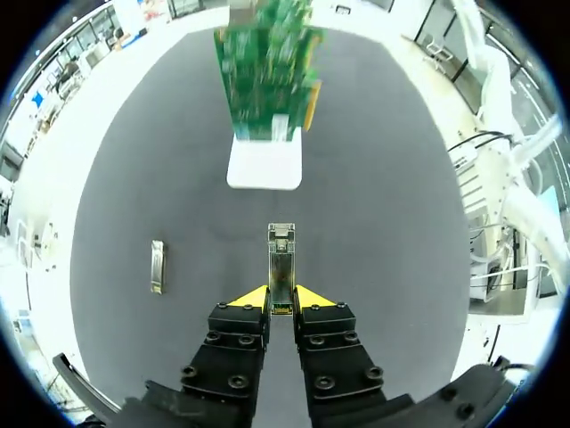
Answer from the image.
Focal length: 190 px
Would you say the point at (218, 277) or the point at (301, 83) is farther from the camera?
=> The point at (218, 277)
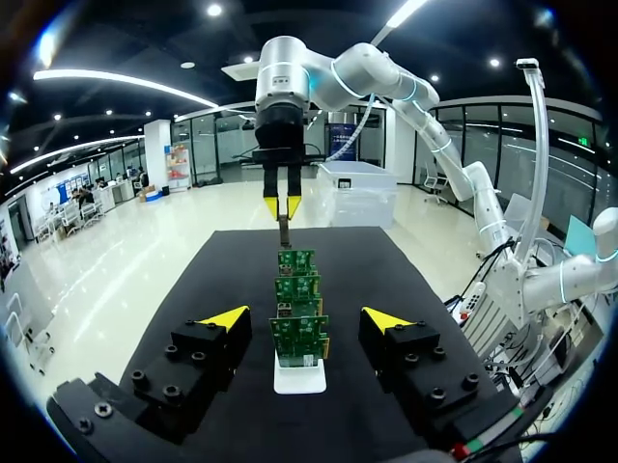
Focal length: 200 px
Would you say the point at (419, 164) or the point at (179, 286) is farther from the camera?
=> The point at (419, 164)
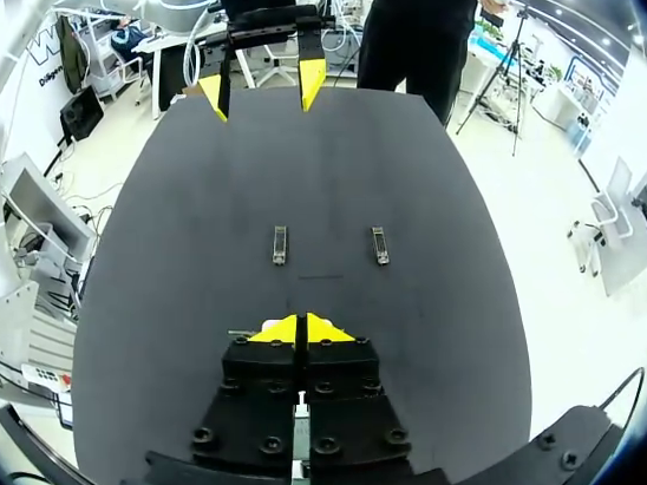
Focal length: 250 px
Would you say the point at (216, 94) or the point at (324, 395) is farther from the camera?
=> The point at (216, 94)
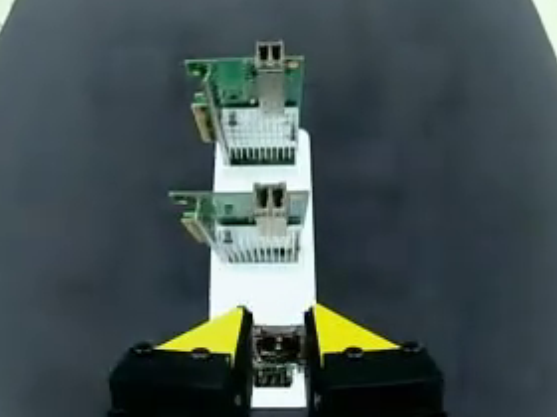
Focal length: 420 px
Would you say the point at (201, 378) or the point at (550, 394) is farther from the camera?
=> The point at (550, 394)
